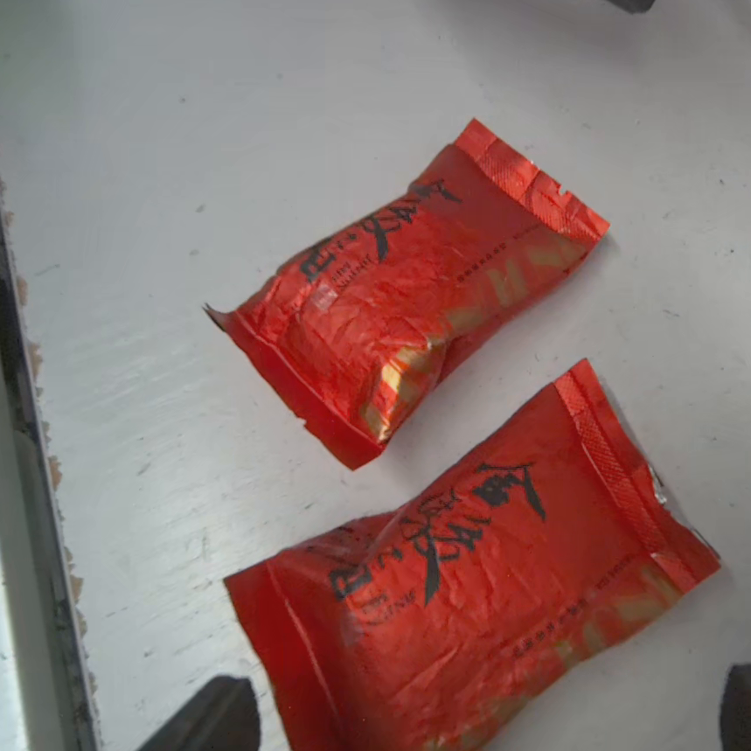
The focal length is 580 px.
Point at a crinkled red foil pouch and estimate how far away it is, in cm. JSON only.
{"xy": [388, 301], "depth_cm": 14.3}
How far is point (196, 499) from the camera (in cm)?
14.9
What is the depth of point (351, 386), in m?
0.139
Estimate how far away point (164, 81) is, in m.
0.193
